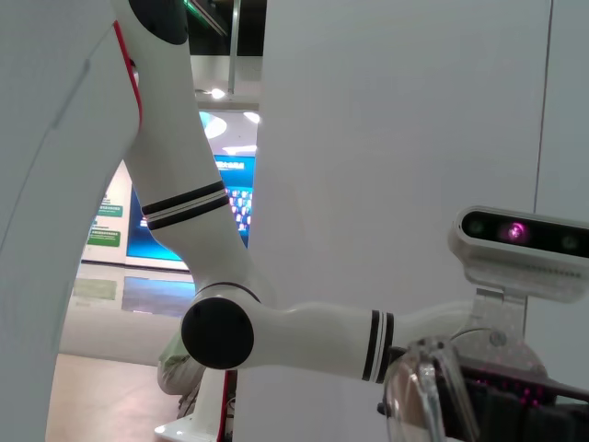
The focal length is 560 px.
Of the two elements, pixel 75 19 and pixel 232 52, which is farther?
pixel 232 52

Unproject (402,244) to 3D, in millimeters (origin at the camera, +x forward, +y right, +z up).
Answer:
(796, 145, -30)

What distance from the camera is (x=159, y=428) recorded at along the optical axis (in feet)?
8.383

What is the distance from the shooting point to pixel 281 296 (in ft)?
2.722

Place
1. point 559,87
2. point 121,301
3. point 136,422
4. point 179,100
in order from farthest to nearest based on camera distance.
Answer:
1. point 121,301
2. point 136,422
3. point 559,87
4. point 179,100

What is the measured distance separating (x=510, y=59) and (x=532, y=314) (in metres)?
0.351

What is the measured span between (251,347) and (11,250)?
23.7 cm

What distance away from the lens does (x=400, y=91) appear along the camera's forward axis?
810 mm

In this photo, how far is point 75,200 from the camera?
1.091 feet

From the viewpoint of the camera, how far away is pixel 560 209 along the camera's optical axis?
75.3 cm

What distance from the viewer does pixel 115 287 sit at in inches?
192.64

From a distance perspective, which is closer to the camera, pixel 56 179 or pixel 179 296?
pixel 56 179

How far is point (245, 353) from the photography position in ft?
1.554

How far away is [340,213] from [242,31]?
3321 millimetres

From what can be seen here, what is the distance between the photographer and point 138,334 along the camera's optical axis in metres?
3.742

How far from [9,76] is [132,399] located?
2.937 meters

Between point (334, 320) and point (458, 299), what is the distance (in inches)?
13.63

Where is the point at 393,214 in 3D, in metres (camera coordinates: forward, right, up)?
(0.801, 0.133, 0.013)

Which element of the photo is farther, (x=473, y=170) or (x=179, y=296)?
(x=179, y=296)

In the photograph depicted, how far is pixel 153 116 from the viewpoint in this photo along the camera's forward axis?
45.3cm

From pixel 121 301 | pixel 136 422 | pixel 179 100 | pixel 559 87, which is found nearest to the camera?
pixel 179 100

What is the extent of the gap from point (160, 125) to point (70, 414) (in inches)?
107.26

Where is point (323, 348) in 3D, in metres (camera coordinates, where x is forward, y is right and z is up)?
(0.481, 0.019, -0.108)
